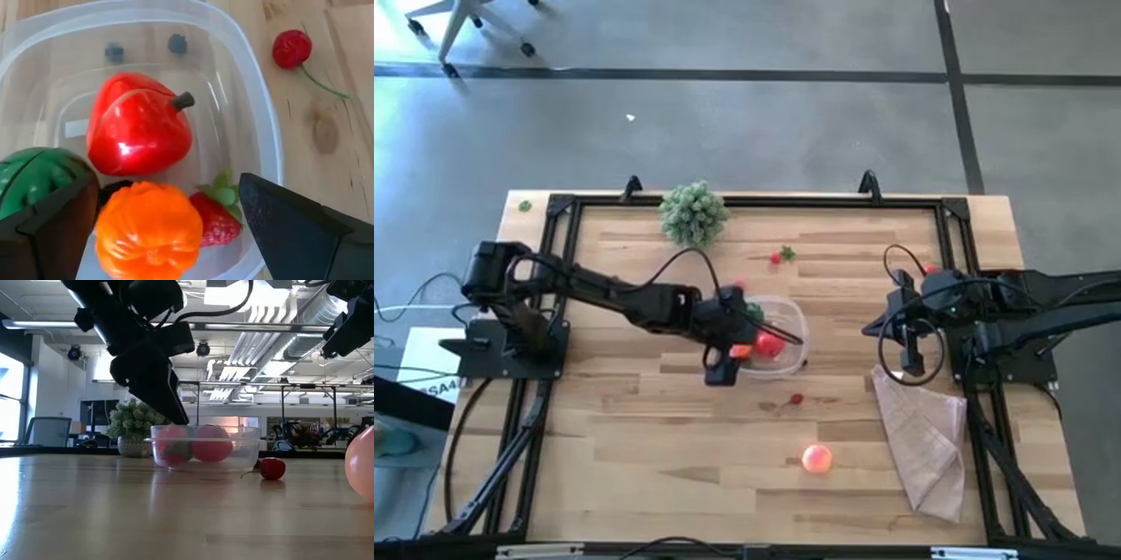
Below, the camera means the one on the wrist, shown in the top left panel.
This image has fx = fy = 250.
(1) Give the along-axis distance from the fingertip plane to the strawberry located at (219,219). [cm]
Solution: 1.4 centimetres
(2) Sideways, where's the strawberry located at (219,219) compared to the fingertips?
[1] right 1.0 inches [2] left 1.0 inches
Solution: [1] right 1.0 inches
